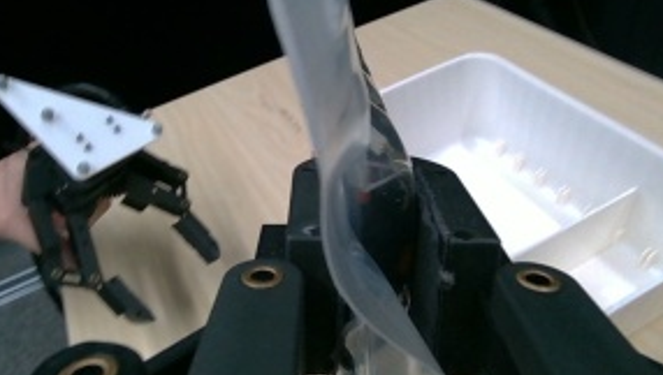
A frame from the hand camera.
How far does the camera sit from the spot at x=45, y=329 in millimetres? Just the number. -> 1201
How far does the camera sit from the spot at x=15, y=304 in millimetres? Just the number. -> 1270
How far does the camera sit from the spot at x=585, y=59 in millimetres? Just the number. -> 557
